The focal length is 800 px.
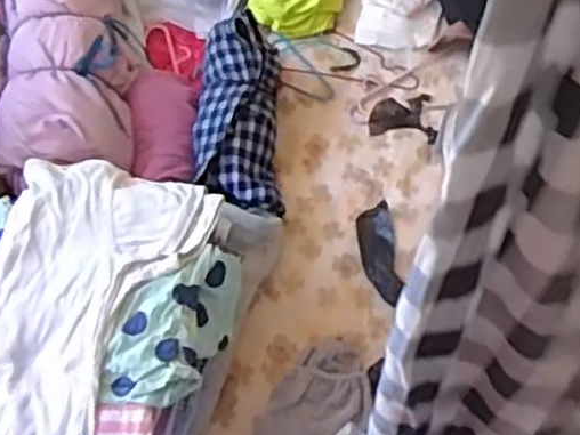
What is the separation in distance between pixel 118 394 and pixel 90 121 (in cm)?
36.8

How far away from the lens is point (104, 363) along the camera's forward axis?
788 millimetres

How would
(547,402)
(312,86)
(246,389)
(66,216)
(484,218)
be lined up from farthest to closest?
(312,86)
(246,389)
(66,216)
(547,402)
(484,218)

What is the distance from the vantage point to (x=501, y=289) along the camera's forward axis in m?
0.34

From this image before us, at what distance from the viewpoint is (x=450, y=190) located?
0.27 metres

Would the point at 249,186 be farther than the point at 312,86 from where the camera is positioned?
No

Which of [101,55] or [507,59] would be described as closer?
[507,59]

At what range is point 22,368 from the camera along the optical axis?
796 mm

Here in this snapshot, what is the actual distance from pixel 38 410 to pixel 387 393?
0.51 m

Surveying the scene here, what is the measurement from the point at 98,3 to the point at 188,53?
0.16 meters

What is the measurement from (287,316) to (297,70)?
1.284 feet

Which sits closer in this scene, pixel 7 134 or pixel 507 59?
pixel 507 59

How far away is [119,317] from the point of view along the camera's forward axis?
809 mm

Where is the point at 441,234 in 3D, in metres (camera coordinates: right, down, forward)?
(0.055, 0.006, 0.293)

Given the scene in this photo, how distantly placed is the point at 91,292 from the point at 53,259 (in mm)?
56

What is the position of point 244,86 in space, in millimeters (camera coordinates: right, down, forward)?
(-60, -174, 1061)

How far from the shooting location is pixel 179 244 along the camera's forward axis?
2.780 ft

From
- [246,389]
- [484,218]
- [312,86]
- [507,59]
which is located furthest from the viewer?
[312,86]

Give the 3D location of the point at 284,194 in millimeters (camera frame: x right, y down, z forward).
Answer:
(-7, -31, 1091)

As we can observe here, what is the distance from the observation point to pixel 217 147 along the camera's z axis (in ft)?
3.40

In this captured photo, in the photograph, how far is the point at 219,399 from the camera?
3.147 feet

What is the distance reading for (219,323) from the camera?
2.857ft

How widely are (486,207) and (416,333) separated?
0.236 feet
